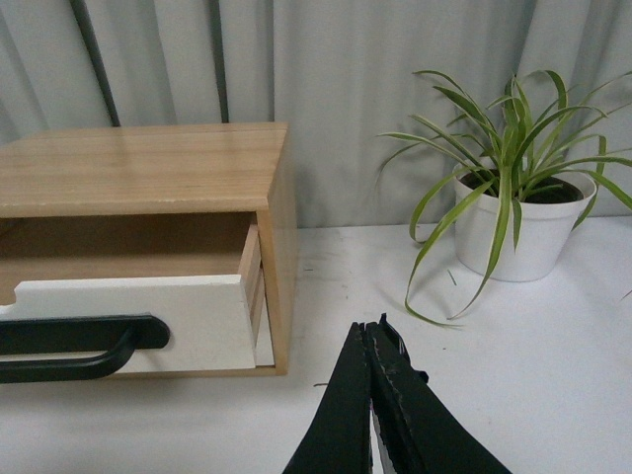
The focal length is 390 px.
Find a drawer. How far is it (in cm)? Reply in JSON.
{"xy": [189, 311], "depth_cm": 25.3}
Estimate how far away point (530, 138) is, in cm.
49.6
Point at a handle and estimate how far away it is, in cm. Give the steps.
Position in the image: (74, 346)
Edge pixels: (83, 317), (86, 380)
Apparent span = √((86 - 83)² + (380 - 317)²) = 63 px
Real span ≈ 4.0 cm
Depth = focal length × real span / apparent span = 390 × 4.0 / 63 = 24.8 cm
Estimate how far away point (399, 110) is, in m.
0.599
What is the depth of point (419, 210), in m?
0.569
